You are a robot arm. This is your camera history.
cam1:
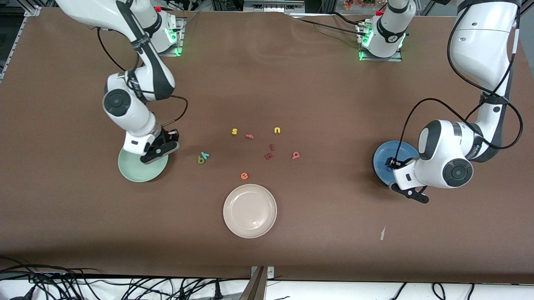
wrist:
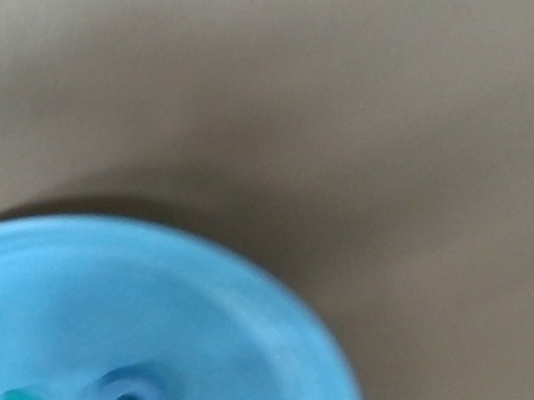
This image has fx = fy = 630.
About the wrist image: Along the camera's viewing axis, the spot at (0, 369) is 20.3 centimeters out.
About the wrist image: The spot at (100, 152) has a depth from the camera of 19.5 centimeters.
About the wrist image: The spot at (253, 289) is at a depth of 19.6 centimeters.
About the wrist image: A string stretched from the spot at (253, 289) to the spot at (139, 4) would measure 9.3 centimeters.
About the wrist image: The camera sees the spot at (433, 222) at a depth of 22.5 centimeters.
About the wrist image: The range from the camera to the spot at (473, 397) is 25.1 centimeters.
